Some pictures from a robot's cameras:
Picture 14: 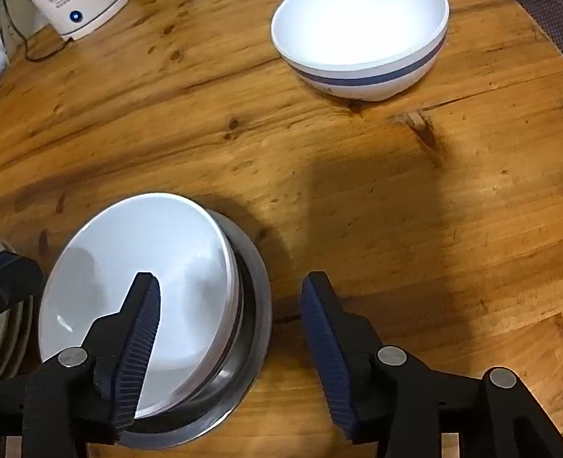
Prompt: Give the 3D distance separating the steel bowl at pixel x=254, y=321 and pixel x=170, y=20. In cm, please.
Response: Around 38.8 cm.

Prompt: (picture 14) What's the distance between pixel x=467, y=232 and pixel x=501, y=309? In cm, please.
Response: Around 4.5 cm.

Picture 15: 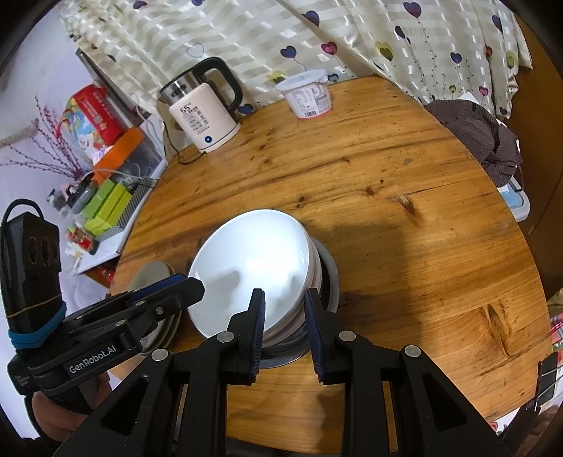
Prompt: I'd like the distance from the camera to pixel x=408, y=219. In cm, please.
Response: Around 19.8 cm.

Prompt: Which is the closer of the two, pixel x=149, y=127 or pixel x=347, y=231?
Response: Pixel x=347, y=231.

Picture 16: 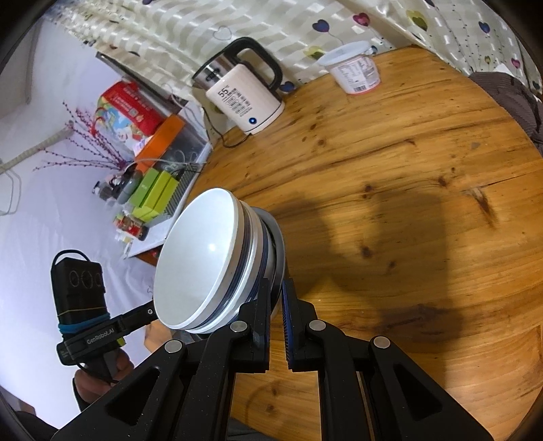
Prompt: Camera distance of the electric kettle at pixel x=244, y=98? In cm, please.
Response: Around 43.4 cm.

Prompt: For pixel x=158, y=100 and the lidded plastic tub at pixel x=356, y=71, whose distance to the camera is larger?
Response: Pixel x=158, y=100.

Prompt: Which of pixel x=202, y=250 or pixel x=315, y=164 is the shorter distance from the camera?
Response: Pixel x=202, y=250.

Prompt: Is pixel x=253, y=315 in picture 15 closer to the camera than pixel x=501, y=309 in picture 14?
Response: Yep.

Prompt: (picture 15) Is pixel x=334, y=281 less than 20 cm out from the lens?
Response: Yep.

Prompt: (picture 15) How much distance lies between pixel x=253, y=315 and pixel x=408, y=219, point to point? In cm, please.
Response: Around 18.8 cm.

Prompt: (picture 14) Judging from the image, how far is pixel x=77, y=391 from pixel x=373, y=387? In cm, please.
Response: Around 6.4 cm.

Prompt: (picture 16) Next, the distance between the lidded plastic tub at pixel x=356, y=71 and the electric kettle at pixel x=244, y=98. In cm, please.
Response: Around 27.5 cm.

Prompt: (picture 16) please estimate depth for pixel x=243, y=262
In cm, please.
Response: Around 11.9 cm.

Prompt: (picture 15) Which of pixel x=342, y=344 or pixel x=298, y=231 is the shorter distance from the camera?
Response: Pixel x=342, y=344.

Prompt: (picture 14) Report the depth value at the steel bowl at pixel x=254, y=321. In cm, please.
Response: Around 15.5 cm.

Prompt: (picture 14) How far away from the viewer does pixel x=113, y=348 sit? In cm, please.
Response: Around 8.0 cm.

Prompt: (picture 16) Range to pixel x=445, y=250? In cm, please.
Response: Around 13.3 cm.

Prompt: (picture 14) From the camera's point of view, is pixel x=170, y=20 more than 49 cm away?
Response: Nope.

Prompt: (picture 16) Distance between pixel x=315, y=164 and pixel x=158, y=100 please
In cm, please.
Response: Around 80.5 cm.

